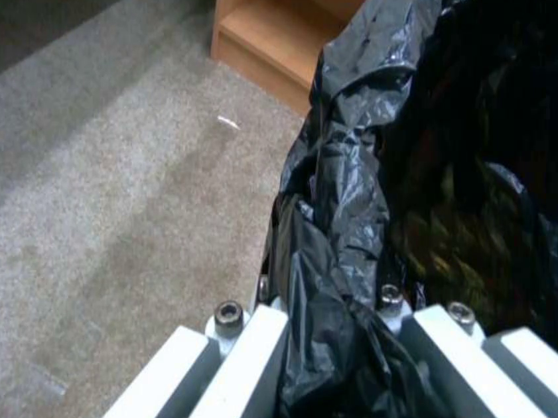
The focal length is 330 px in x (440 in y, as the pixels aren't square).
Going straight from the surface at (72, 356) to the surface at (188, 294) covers 0.140 meters.
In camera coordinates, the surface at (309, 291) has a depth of 0.092 meters.
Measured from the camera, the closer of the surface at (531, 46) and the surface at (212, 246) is the surface at (531, 46).
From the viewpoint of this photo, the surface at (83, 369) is 0.369 meters away.
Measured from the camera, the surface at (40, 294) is 0.394 meters away.
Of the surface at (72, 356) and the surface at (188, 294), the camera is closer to the surface at (72, 356).
